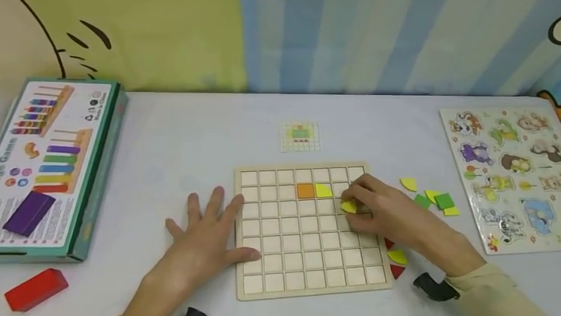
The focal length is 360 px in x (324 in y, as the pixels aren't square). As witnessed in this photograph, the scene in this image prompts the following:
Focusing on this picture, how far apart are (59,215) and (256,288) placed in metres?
0.284

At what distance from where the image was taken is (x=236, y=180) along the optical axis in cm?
58.4

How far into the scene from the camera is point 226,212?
51.3cm

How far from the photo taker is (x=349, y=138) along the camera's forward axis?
635 mm

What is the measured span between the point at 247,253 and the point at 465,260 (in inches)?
11.17

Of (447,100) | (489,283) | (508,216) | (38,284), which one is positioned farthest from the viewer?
(447,100)

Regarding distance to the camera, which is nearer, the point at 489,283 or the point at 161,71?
the point at 489,283

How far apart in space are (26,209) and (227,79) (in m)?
0.366

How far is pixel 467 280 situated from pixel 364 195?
16.8 cm

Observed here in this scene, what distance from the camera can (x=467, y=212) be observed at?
0.576 meters

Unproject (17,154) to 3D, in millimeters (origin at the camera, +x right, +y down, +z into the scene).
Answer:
(-373, -6, 533)

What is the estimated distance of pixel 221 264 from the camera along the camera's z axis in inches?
18.23

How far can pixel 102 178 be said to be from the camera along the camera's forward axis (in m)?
0.555

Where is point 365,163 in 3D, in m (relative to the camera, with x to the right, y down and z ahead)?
(0.143, 0.010, 0.606)

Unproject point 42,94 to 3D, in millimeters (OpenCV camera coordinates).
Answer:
(-374, -111, 591)

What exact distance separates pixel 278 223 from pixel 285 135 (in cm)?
17.3

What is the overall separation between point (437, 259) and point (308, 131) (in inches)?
12.16

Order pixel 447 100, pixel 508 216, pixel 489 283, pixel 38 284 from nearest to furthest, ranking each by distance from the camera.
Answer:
1. pixel 489 283
2. pixel 38 284
3. pixel 508 216
4. pixel 447 100

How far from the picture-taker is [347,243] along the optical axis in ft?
1.782

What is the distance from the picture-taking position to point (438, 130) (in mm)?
656

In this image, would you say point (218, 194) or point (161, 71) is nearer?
point (218, 194)

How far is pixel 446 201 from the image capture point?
58.4 cm

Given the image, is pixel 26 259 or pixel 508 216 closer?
pixel 26 259
